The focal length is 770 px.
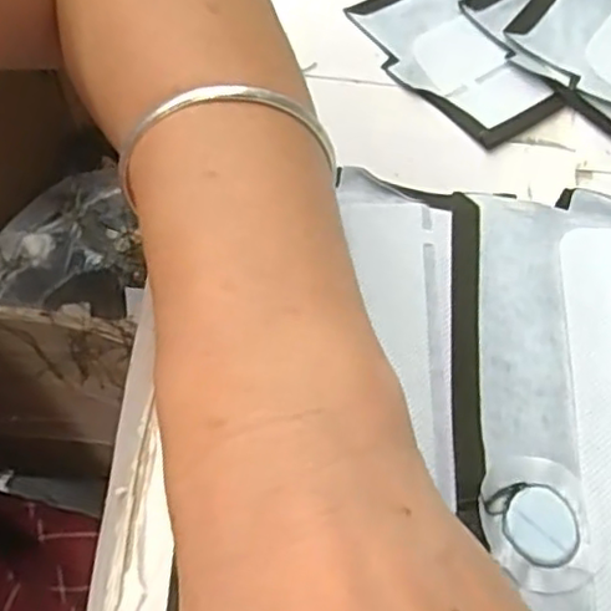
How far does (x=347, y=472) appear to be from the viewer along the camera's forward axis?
0.16m

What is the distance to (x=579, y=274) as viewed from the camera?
261 millimetres

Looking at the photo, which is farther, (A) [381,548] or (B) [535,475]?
(B) [535,475]

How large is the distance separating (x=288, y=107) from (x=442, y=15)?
193mm

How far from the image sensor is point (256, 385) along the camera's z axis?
0.16 m

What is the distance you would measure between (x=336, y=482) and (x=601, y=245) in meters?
0.16

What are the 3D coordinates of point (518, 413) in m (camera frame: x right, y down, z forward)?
(0.065, 0.032, 0.235)

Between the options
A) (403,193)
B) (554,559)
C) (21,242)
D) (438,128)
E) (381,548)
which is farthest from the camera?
(21,242)

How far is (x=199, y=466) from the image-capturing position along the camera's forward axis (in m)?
0.16

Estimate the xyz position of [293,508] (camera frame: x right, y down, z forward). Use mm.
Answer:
(-2, 39, 154)

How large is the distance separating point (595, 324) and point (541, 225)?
1.61 inches

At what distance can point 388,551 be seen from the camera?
15.3cm

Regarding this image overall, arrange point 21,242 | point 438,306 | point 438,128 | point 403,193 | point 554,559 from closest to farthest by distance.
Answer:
point 554,559 < point 438,306 < point 403,193 < point 438,128 < point 21,242

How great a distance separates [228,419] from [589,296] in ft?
0.48

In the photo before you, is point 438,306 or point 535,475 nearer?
point 535,475

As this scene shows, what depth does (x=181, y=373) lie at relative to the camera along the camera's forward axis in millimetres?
173

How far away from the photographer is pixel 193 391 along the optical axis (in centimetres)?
16.9

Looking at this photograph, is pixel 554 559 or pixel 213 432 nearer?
pixel 213 432

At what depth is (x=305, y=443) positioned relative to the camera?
159 millimetres

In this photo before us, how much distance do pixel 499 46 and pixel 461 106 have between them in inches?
1.59

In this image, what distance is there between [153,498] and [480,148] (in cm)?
19.8

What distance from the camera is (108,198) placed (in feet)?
1.81

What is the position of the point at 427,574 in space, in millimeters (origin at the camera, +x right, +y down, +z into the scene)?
(24, 51, 153)
